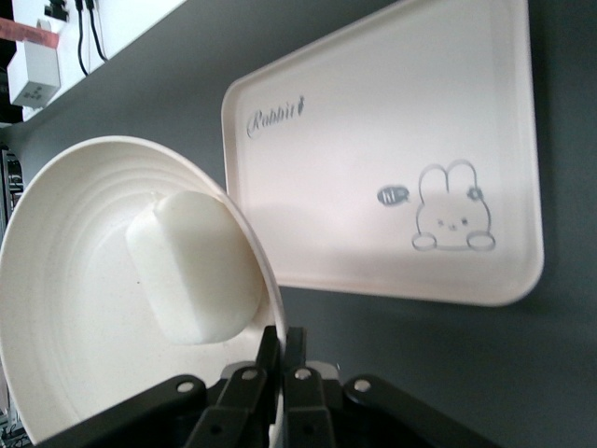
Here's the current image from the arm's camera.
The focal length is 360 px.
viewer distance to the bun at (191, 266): 15.9 centimeters
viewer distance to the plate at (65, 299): 22.5 centimeters
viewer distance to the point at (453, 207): 26.1 centimeters
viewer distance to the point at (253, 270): 17.5 centimeters
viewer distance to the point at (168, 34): 50.6 centimeters
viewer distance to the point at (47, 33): 84.4 centimeters
